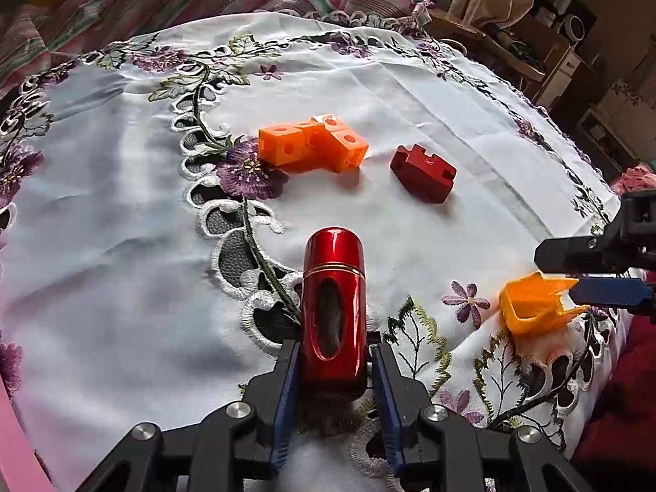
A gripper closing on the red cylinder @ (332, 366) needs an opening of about 2.4 centimeters.
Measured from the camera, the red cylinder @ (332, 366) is 10.7 centimeters away.
